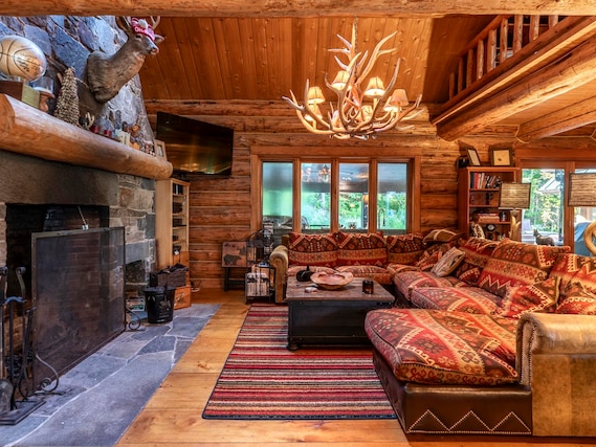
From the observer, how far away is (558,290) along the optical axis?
245 centimetres

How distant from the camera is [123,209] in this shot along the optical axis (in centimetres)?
353

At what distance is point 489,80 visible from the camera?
3.64 metres

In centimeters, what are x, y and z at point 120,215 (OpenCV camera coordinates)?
(-174, -8, 348)

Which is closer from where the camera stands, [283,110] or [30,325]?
[30,325]

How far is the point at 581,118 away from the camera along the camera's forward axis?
4.00 meters

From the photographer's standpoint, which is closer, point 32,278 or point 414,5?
point 414,5

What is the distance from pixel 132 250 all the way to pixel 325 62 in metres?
3.38

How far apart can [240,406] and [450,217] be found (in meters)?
4.32

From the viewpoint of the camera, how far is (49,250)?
2.39 meters

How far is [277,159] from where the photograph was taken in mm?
5362

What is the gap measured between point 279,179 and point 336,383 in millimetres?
3574

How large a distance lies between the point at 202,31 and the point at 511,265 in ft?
14.2

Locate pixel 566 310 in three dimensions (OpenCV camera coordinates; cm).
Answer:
(161, 52, 205)

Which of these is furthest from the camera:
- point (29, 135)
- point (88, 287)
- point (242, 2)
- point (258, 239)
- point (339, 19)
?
point (258, 239)

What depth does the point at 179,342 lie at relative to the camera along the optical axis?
10.2 feet

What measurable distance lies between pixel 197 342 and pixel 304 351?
0.96 metres

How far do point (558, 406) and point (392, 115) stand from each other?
2.53 meters

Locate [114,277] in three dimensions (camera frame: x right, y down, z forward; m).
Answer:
(-1.68, 0.50, 3.25)

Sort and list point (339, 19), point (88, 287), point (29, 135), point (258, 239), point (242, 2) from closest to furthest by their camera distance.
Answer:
1. point (242, 2)
2. point (29, 135)
3. point (88, 287)
4. point (339, 19)
5. point (258, 239)

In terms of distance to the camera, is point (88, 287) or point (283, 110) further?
point (283, 110)

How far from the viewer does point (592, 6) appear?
62.7 inches

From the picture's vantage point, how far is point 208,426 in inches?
76.5
